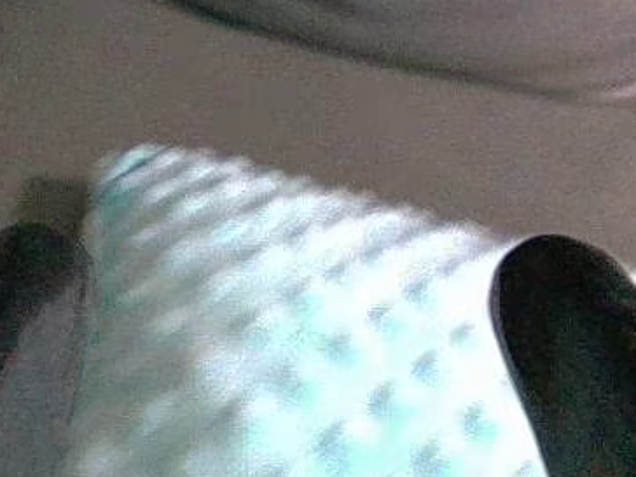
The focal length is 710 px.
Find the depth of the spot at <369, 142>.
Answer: Roughly 392mm from the viewpoint.
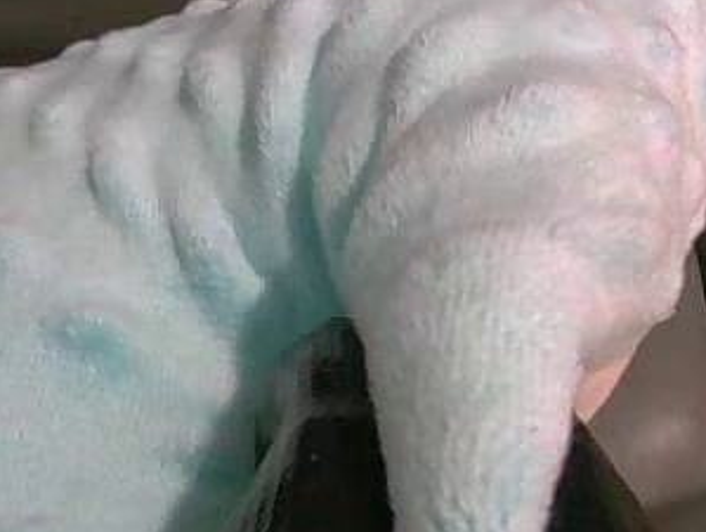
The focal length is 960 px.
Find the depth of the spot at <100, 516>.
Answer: Roughly 95mm from the viewpoint.
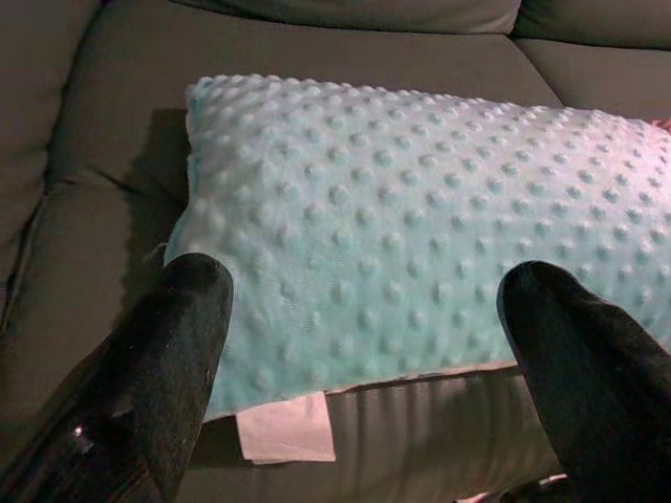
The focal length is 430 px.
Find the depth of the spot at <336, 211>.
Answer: Roughly 214mm from the viewpoint.
